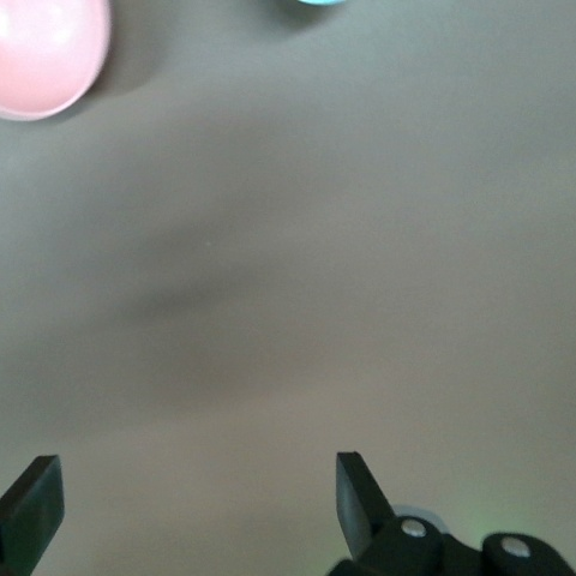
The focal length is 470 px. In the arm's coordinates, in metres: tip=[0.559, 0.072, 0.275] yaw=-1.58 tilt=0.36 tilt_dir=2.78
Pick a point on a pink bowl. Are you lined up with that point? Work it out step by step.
Pink bowl: at (11, 55)
Spot straight below the gripper: (255, 220)
Offset right in the picture: about -0.189 m
Offset up in the picture: about 0.134 m
Picture right, in the arm's axes = (cos(yaw), sin(yaw)) = (cos(-1.58), sin(-1.58)) = (-0.009, -1.000)
Picture up, in the arm's axes = (-sin(yaw), cos(yaw)) = (1.000, -0.009)
Move = offset right * picture right + offset up * picture up = -0.189 * (-0.009, -1.000) + 0.134 * (1.000, -0.009) = (0.136, 0.188) m
New position = tip + move = (0.559, 0.072) + (0.136, 0.188) = (0.695, 0.260) m
Distance to move = sqrt(0.136^2 + 0.188^2) = 0.232 m
Lined up (within 0.02 m)? 0.232 >= 0.02, so no
